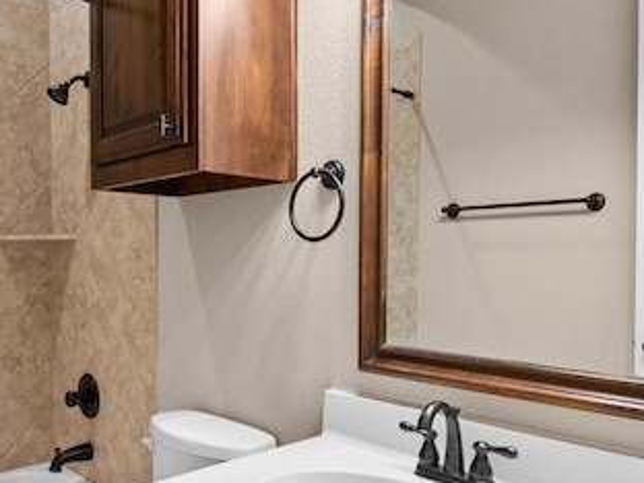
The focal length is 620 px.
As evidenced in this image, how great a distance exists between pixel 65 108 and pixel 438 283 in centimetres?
173

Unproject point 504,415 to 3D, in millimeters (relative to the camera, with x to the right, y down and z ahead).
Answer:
(311, 305, 1113)

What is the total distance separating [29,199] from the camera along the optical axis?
234 centimetres

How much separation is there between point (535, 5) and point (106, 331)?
5.33 feet

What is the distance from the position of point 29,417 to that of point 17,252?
66 centimetres

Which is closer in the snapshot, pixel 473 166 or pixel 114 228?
pixel 473 166

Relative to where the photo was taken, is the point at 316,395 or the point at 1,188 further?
the point at 1,188

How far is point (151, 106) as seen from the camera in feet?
4.38

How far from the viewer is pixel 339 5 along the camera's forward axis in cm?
138

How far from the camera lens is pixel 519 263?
1156 millimetres

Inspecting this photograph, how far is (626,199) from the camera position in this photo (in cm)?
104

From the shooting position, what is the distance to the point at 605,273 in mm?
1053

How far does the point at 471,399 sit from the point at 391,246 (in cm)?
33

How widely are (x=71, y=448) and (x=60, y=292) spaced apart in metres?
0.61

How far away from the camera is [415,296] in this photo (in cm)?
126

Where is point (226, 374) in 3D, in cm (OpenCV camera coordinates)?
(-26, 35, 161)

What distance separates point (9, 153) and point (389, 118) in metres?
1.65

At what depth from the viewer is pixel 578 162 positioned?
1101 mm

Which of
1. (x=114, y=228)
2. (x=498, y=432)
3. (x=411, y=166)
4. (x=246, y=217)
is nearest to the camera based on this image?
(x=498, y=432)

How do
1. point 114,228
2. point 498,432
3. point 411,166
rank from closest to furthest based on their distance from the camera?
point 498,432, point 411,166, point 114,228

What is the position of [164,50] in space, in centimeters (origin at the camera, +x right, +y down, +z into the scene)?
(-33, -40, 129)

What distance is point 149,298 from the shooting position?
6.16ft

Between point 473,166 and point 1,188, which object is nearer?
point 473,166
